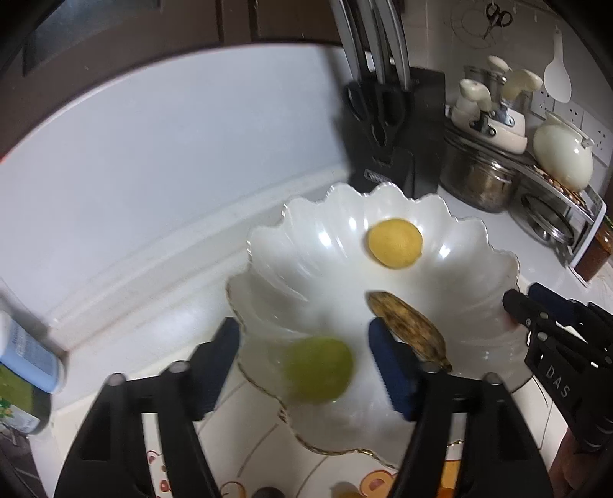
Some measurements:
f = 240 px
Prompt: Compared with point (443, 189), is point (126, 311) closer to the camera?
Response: yes

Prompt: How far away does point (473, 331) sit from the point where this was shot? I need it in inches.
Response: approx. 7.5 in

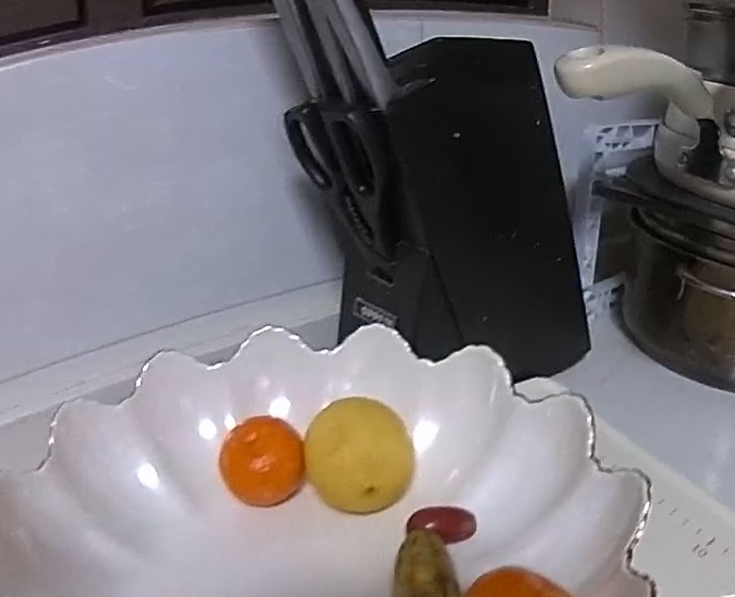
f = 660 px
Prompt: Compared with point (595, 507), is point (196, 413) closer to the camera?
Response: no

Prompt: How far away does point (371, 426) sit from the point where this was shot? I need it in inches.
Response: approx. 12.1 in

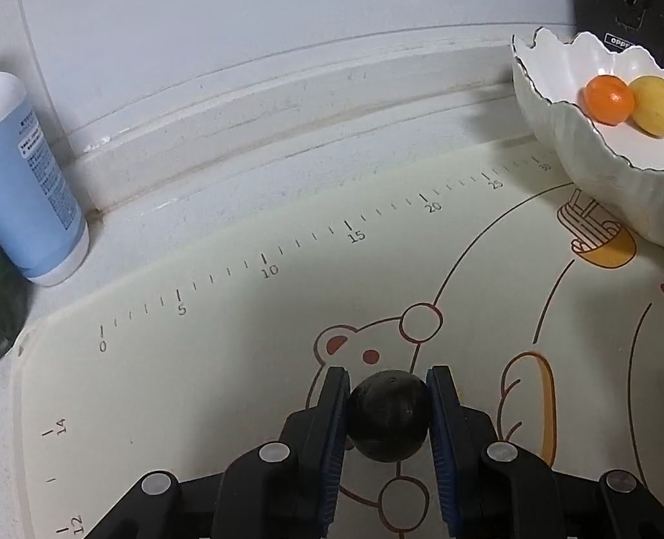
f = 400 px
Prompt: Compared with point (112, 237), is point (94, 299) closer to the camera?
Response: yes

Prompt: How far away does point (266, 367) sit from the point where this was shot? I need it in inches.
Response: approx. 6.5 in

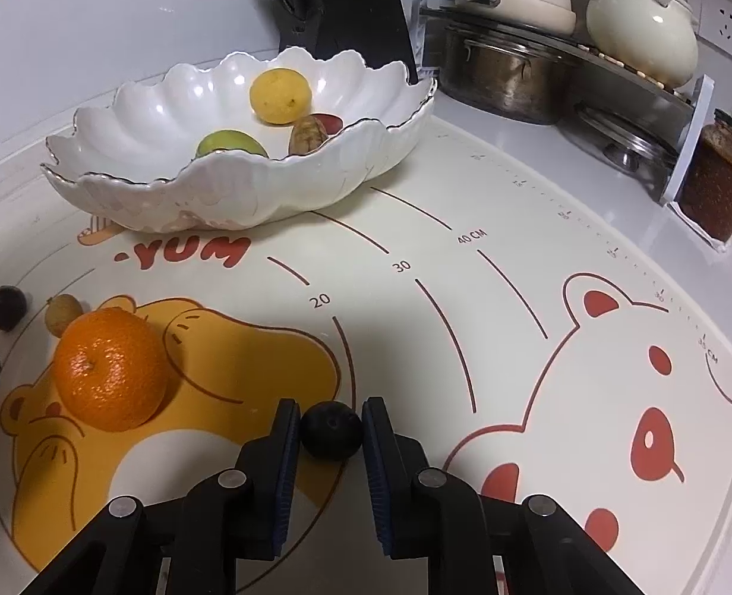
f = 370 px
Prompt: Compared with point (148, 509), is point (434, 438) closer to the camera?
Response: no

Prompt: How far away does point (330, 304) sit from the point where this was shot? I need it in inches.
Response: approx. 6.8 in

